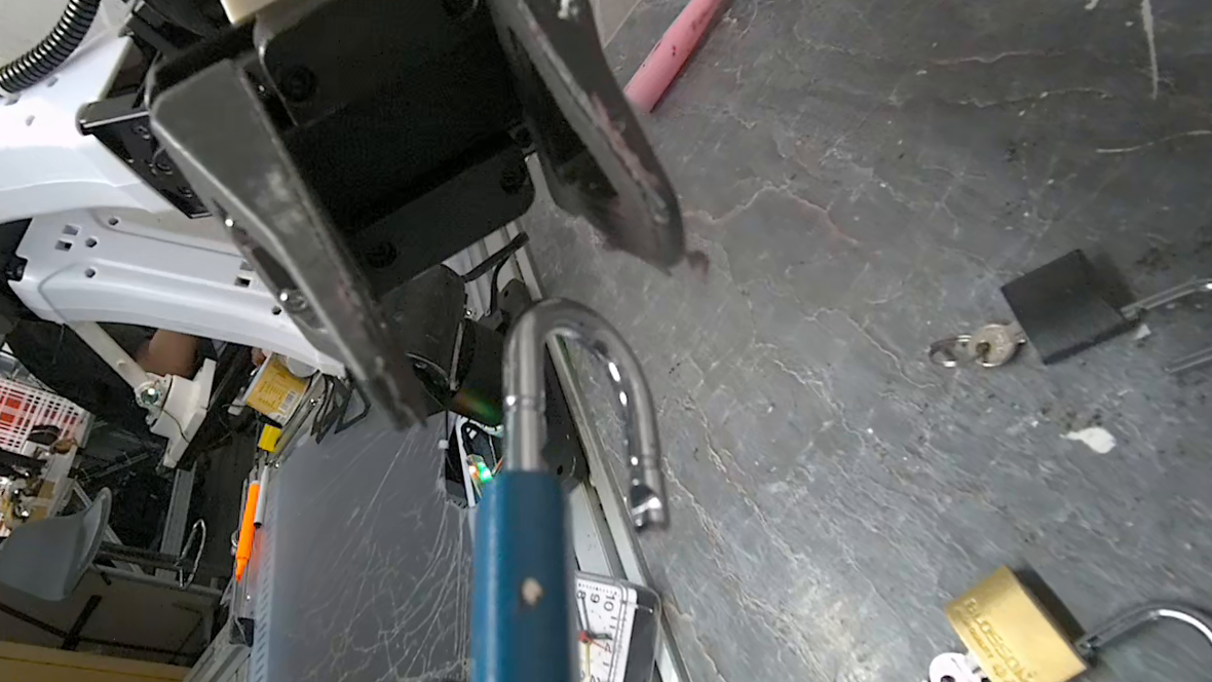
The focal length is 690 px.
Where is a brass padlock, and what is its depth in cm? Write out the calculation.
Location: (1010, 632)
Opposite edges: (980, 664), (1050, 613)
Apparent span = √((1050 − 980)² + (664 − 613)²) = 87 px
True span ≈ 2.8 cm
Distance from the camera = focal length × true span / apparent span = 690 × 2.8 / 87 = 22.2 cm
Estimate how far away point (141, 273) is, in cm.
40.8
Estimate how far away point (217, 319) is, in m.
0.422
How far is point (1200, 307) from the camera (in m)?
0.230
